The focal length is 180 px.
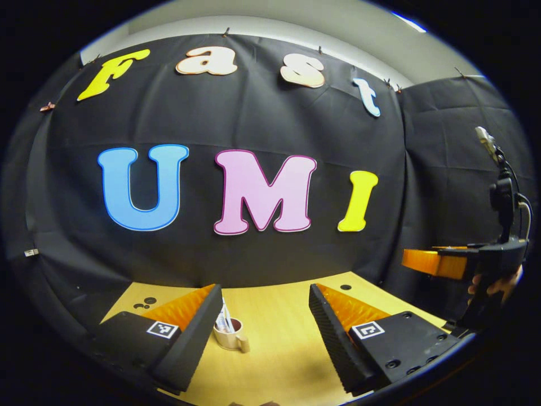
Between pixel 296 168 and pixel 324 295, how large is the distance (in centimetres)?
57.1

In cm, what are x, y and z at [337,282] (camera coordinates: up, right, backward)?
(-42.1, 31.5, -72.8)

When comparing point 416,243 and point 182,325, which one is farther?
point 416,243

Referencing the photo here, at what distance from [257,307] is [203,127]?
74.8 cm

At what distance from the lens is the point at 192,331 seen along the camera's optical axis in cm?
6.8

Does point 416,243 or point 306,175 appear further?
point 416,243

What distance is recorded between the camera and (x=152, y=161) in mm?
492

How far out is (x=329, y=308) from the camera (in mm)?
98

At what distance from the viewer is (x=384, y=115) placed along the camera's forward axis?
2.478 feet

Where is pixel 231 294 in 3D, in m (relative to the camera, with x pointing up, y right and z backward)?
(-0.424, -0.160, -0.643)

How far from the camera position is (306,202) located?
0.671 meters

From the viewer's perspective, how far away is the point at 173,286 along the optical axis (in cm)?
60.8

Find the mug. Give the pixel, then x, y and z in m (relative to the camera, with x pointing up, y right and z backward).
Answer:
(230,337), at (-0.393, -0.101, -0.333)

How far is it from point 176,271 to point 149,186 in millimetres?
379

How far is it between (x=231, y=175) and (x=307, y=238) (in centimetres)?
40.4

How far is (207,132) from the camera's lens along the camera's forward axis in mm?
537

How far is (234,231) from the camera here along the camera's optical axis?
0.606 meters

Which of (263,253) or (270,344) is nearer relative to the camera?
(270,344)
